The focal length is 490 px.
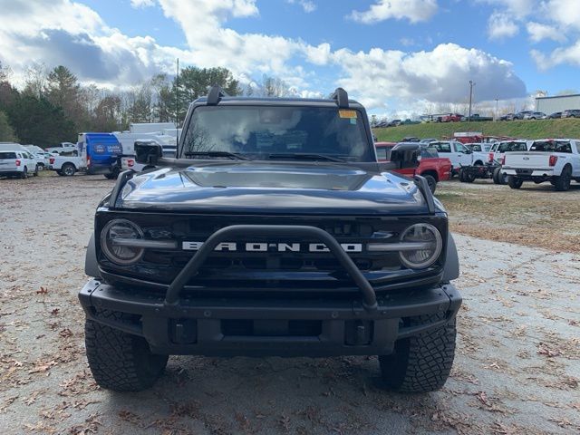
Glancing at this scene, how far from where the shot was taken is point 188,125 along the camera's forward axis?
13.8 feet

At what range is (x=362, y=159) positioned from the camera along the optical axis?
13.0 ft

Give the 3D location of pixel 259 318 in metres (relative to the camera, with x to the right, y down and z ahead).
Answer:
(-0.15, 0.48, 2.35)

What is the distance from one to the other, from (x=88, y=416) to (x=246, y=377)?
1.04 meters

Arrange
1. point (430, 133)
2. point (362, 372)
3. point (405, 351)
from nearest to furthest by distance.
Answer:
point (405, 351) < point (362, 372) < point (430, 133)

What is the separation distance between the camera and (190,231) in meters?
2.48

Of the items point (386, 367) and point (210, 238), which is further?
point (386, 367)

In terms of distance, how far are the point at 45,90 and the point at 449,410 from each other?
75412 millimetres

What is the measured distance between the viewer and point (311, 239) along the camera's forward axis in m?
2.42

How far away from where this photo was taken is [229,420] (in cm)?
289

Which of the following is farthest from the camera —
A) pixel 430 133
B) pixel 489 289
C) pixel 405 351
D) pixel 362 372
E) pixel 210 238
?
pixel 430 133

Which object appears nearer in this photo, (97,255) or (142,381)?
(97,255)

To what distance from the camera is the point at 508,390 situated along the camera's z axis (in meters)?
3.34

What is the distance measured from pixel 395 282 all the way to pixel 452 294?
375mm

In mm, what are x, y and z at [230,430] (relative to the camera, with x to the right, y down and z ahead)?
(-339, 1218, 2793)

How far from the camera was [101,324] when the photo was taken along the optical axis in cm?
277

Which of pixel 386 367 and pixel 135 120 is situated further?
pixel 135 120

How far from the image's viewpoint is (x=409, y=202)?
2.63 metres

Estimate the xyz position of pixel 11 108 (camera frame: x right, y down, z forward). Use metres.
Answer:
(-29.38, -11.51, 51.59)

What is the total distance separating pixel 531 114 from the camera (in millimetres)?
63531

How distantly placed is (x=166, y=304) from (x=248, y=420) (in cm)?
102

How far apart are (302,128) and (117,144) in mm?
24394
